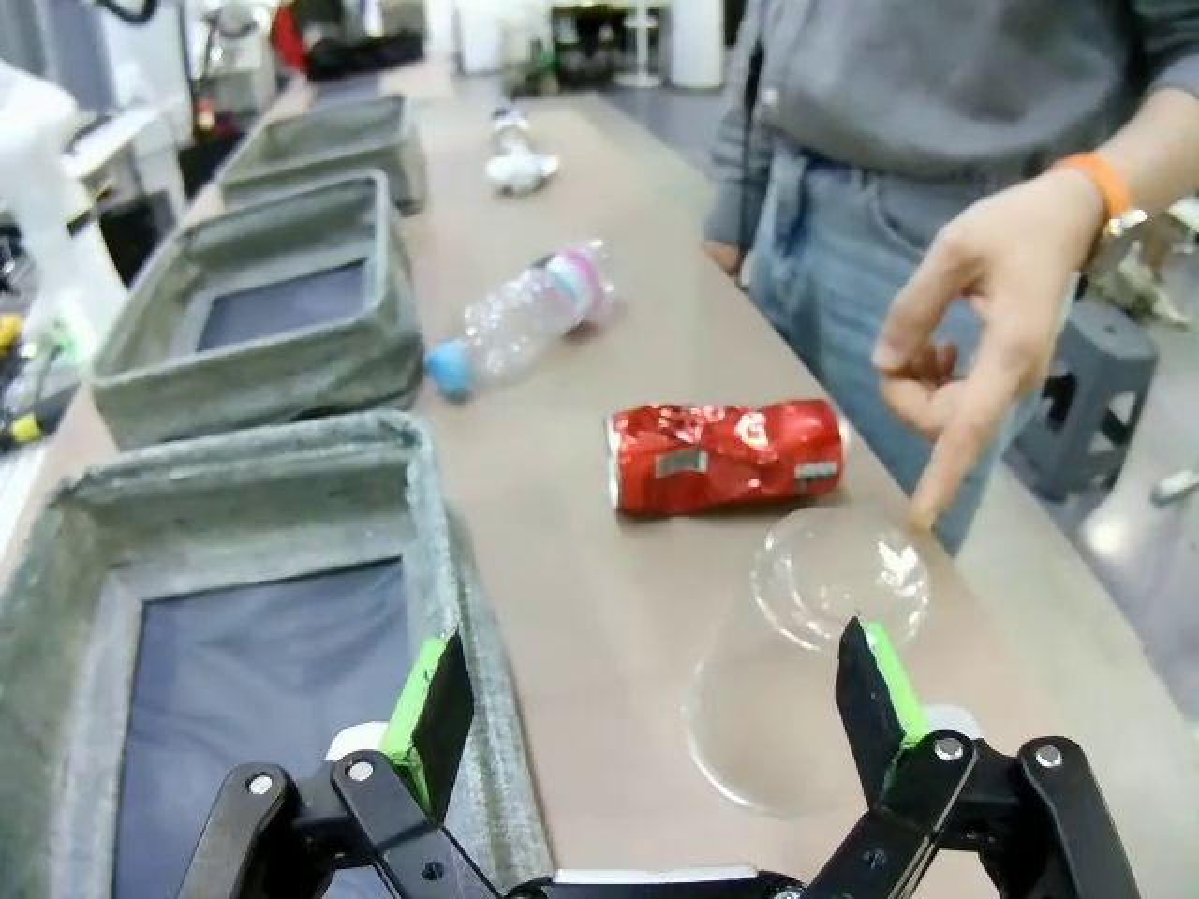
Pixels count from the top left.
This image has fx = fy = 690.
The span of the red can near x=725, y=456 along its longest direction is 12 cm.
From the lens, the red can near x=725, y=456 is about 34 cm away.
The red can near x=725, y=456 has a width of 5 cm.
